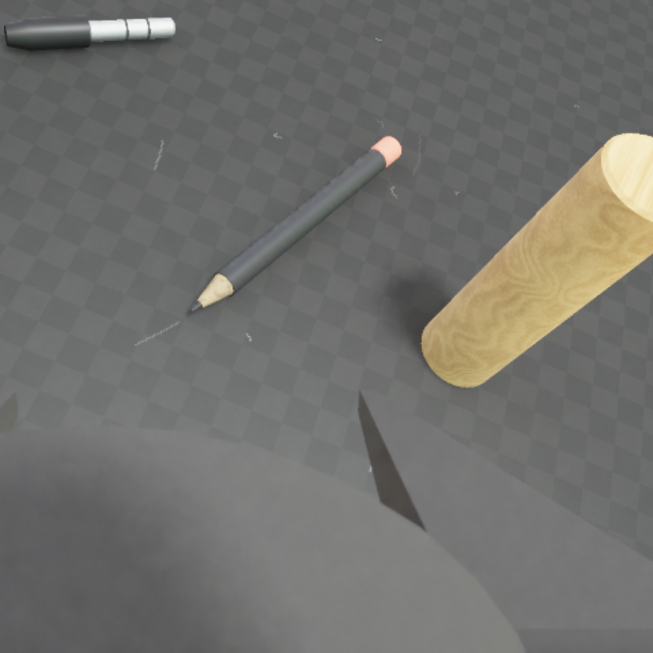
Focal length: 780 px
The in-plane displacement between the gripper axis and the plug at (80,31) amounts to 4.3 centimeters to the left and 6.2 centimeters up.
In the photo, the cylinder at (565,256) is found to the right of the gripper.
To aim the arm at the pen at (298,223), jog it 2.6 centimeters to the right and 0.7 centimeters up.
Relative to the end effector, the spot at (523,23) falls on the right.
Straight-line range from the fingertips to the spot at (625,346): 18.2 centimeters.
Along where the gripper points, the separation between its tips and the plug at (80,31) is 14.6 centimeters.
